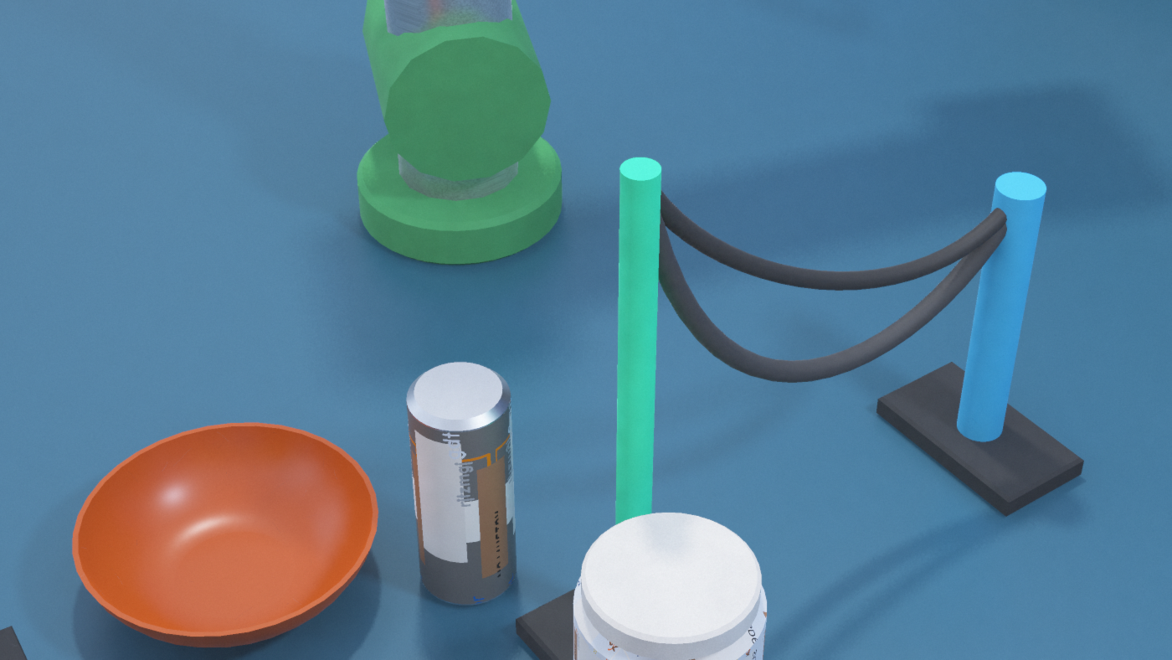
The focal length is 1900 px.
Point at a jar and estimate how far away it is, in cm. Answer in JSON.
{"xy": [669, 593], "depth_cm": 85.6}
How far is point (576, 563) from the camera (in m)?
1.055
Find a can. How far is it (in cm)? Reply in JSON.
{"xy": [463, 482], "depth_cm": 96.7}
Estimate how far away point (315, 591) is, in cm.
102.7
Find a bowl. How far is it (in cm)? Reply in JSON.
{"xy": [225, 533], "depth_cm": 106.7}
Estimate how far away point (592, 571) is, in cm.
86.6
